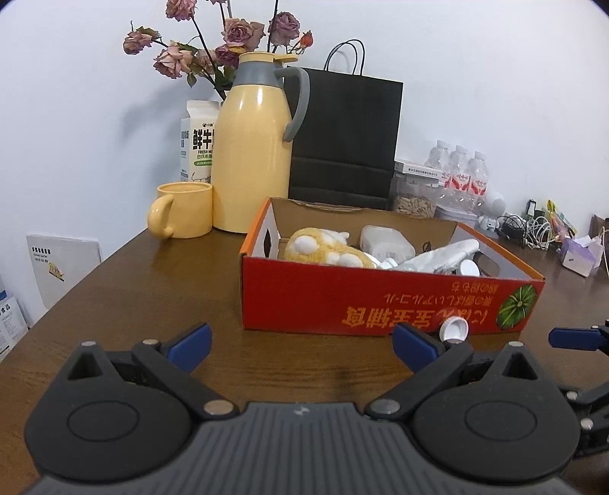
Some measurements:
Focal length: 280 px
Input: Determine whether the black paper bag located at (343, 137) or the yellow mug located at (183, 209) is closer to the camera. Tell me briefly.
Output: Looks like the yellow mug.
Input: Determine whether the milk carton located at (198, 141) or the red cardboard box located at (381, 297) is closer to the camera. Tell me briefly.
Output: Looks like the red cardboard box.
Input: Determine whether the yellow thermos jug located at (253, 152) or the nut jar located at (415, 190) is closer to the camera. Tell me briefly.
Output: Looks like the yellow thermos jug.
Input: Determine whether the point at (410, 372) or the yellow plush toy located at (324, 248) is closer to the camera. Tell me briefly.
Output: Looks like the point at (410, 372).
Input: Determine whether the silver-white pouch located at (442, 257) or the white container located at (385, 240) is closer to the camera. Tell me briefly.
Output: Looks like the silver-white pouch.
